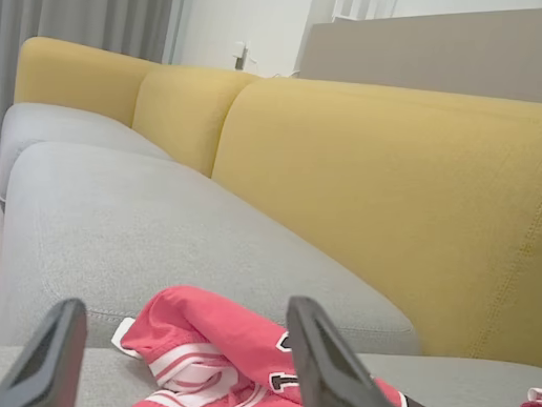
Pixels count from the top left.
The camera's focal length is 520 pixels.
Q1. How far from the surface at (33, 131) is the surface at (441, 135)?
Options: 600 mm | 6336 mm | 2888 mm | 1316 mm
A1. 1316 mm

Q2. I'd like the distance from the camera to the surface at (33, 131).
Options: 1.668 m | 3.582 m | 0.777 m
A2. 1.668 m

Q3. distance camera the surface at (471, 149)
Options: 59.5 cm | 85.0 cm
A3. 85.0 cm

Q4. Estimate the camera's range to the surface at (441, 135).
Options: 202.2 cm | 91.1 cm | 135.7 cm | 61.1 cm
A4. 91.1 cm

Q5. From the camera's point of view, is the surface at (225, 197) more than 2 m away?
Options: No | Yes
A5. No

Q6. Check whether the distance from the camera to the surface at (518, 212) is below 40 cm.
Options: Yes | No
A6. No

